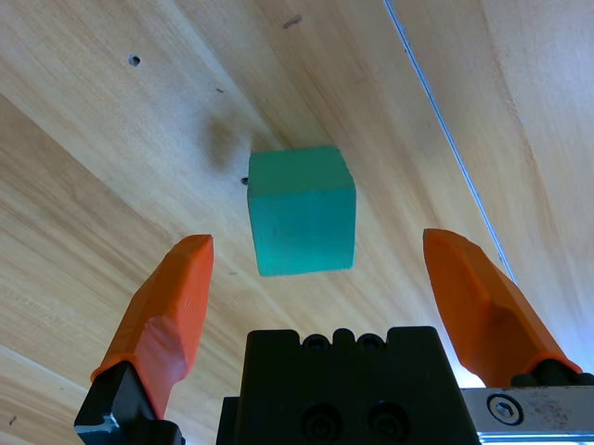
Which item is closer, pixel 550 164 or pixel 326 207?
pixel 326 207

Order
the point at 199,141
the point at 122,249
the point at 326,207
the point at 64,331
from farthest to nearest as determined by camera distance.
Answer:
the point at 64,331, the point at 122,249, the point at 199,141, the point at 326,207

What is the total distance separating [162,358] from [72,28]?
12.4 centimetres

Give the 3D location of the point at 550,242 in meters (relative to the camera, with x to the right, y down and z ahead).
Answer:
(0.147, 0.010, 0.209)

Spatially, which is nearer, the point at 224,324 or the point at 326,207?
the point at 326,207

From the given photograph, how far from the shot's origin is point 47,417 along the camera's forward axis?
0.896 ft

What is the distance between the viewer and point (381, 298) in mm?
226

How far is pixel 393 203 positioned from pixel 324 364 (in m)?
0.130

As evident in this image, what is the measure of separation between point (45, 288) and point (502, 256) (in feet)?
0.862

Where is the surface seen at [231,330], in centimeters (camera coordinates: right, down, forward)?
(-4.1, 6.7, 23.3)

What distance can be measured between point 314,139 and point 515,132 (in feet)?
0.311

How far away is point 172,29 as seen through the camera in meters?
0.137

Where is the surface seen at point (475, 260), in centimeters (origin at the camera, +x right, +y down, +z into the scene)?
(5.4, 1.1, 11.0)

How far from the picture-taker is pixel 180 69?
145 mm

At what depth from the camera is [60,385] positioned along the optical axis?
0.252m

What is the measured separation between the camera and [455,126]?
166 mm

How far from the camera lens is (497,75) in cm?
15.4

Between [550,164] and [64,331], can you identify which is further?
[64,331]

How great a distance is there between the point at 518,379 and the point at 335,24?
0.131 meters

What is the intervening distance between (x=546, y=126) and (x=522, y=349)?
0.128m

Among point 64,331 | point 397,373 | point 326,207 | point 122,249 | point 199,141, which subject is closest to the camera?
point 397,373

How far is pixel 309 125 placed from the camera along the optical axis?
0.529 feet

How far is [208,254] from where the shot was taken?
132 mm
